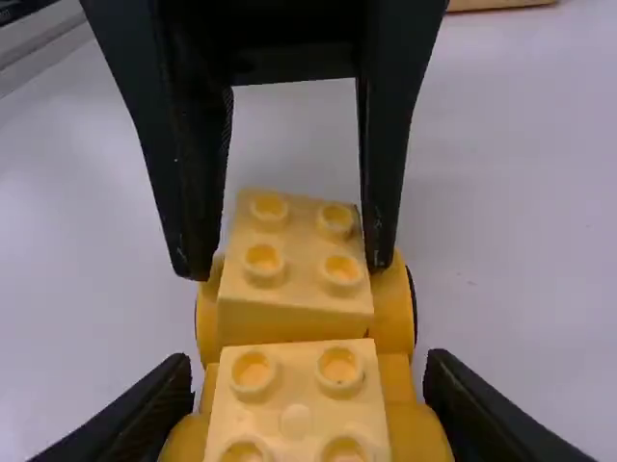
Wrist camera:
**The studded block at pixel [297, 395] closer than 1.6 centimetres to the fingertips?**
no

